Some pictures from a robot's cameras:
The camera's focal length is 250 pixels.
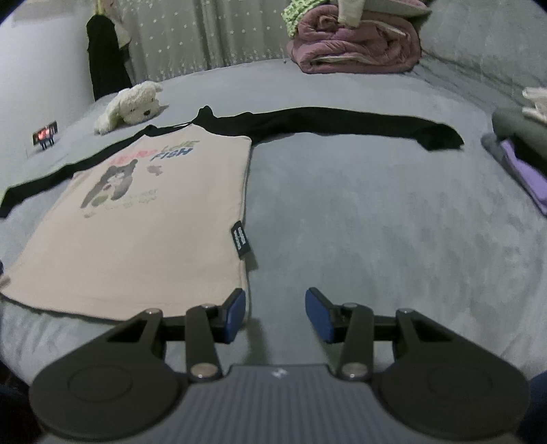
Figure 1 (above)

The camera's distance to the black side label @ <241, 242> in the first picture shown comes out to 8.5 inches.
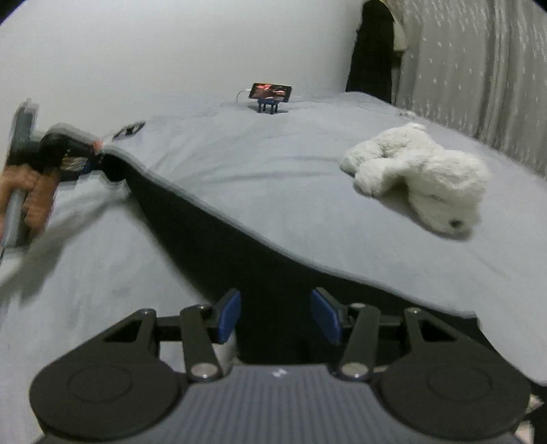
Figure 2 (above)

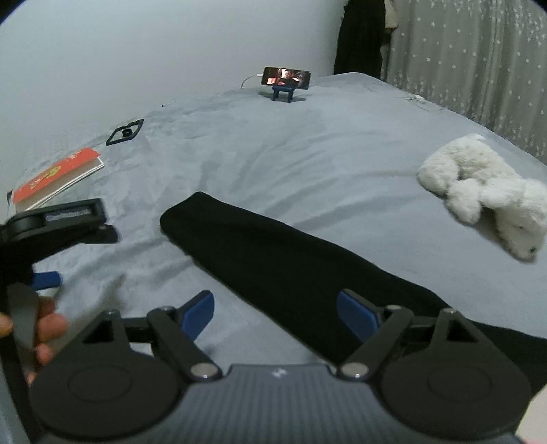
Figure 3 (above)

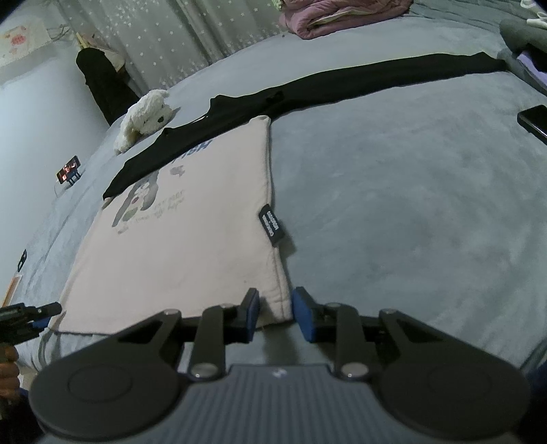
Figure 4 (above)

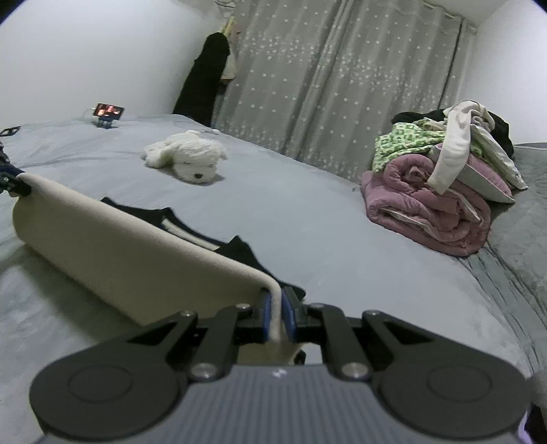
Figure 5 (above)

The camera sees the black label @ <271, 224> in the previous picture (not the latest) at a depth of 7.6 inches.
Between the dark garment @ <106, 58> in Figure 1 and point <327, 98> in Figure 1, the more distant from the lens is the dark garment @ <106, 58> in Figure 1.
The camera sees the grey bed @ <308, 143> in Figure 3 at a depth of 19.0 inches.
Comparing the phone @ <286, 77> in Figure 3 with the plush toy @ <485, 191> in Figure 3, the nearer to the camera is the plush toy.
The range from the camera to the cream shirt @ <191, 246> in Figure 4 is 9.1 inches.
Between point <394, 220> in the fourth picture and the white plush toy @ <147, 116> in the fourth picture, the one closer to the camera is point <394, 220> in the fourth picture.
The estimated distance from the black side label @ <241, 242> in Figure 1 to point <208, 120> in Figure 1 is 14.4 inches.
